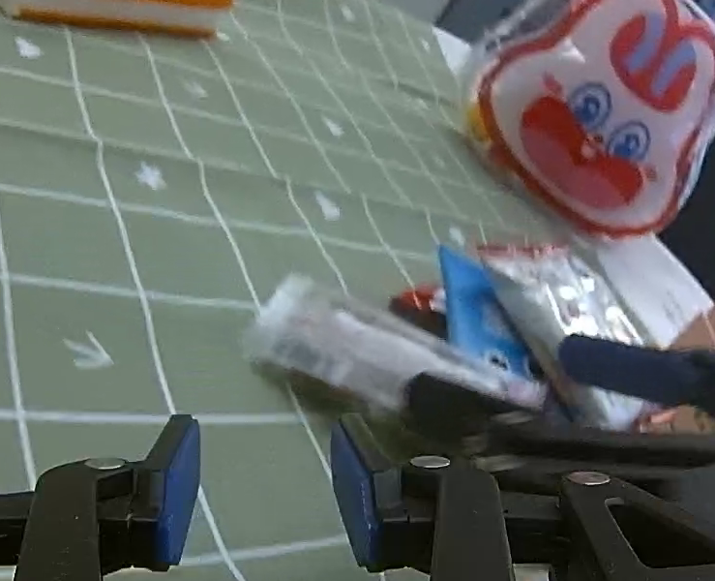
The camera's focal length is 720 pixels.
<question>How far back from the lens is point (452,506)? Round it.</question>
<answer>~9cm</answer>
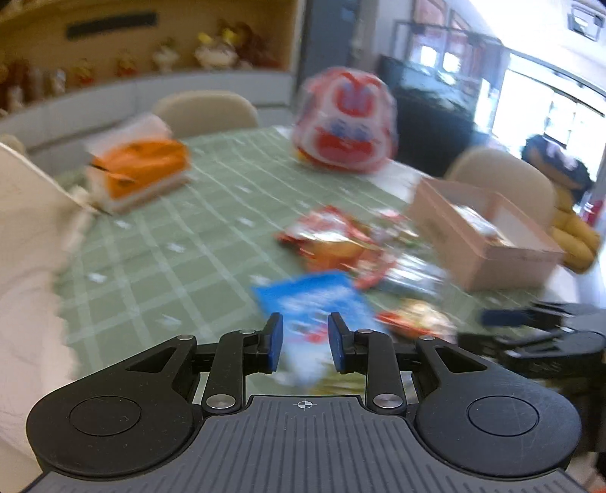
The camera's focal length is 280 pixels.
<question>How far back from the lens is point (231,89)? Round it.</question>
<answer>~119cm</answer>
